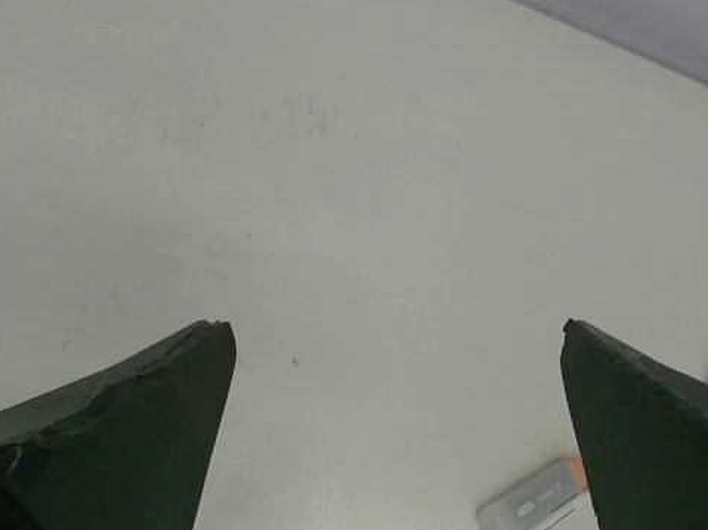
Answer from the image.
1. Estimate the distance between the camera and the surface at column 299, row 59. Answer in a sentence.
The camera is separated from the surface at column 299, row 59 by 0.477 meters.
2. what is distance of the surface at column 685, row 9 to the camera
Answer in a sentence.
The estimated depth of the surface at column 685, row 9 from the camera is 0.595 meters.
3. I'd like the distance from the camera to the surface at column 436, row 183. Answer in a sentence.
The surface at column 436, row 183 lies at roughly 0.467 meters from the camera.
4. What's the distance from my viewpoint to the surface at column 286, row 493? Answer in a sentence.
The surface at column 286, row 493 lies at roughly 0.342 meters from the camera.
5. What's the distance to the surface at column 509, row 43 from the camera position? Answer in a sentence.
Measured from the camera, the surface at column 509, row 43 is 0.564 meters away.
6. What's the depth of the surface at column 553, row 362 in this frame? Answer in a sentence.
Looking through the camera, the surface at column 553, row 362 is about 0.431 meters away.
